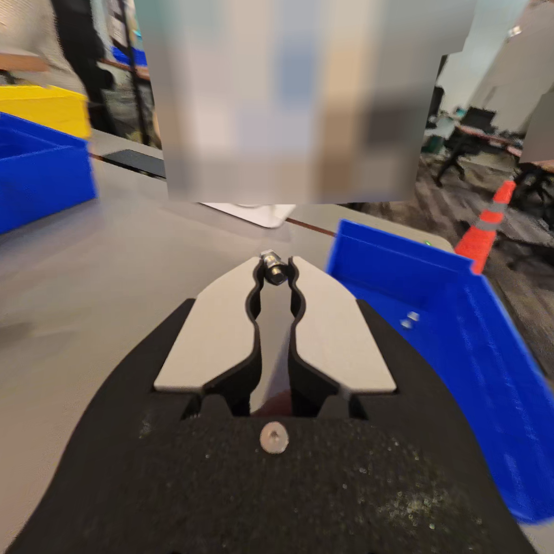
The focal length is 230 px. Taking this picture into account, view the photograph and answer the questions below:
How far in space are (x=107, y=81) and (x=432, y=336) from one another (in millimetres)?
3166

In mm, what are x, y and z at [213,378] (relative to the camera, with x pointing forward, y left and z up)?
(65, 18, -28)

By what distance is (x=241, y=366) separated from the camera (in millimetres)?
68

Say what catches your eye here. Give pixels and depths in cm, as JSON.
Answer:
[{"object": "open blue bin", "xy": [479, 344], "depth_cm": 28.2}, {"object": "yellow bin", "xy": [45, 108], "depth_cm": 56.1}, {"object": "orange traffic cone", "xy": [486, 228], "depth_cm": 147.9}]

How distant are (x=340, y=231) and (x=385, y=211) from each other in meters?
2.51

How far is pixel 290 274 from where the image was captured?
0.406ft

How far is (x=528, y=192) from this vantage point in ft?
11.23

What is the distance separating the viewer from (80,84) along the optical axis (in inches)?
43.65

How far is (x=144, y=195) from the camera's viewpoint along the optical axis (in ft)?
1.68

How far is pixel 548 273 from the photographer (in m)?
2.14

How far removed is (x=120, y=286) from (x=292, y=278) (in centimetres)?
30.6

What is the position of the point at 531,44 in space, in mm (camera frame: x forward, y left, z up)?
(4924, -5395, 4930)

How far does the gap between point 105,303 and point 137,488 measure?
32.8cm

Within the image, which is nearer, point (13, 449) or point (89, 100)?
point (13, 449)

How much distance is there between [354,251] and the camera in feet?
1.29

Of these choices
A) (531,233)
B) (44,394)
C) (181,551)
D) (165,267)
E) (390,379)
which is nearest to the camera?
(181,551)

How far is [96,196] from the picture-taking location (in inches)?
18.63

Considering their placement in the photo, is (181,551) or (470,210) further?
(470,210)
